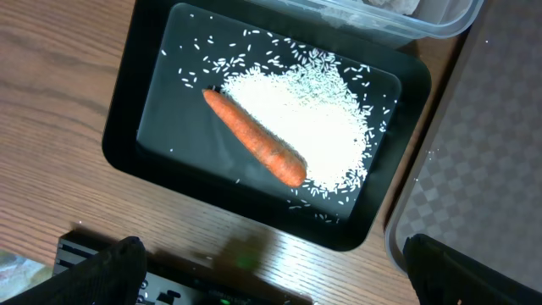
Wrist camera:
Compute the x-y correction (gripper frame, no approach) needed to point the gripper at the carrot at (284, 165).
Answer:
Right by 1.2 cm, then down by 5.6 cm.
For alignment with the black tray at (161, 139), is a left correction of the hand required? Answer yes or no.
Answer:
Yes.
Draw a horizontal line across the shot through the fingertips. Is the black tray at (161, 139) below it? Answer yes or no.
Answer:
No.
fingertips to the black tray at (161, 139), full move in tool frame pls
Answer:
Left by 12.2 cm, then down by 4.7 cm, then forward by 20.6 cm.
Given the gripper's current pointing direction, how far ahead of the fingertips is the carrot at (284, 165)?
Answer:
16.4 cm.
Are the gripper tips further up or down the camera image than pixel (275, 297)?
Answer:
Up.
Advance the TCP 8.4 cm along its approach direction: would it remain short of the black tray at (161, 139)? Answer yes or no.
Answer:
Yes.
